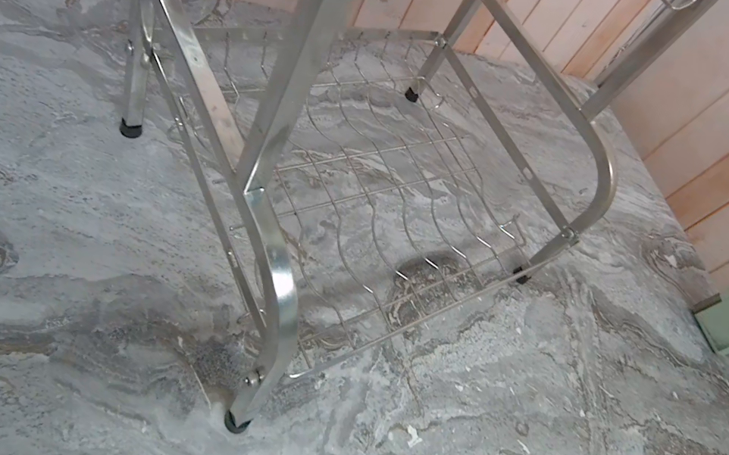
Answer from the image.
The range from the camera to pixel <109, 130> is 404 millimeters.
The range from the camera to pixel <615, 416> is 479 millimeters.
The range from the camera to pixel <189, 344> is 351 millimeters.
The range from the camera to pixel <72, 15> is 445 millimeters.
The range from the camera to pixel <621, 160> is 737 millimeters.
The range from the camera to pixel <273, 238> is 237 millimeters.
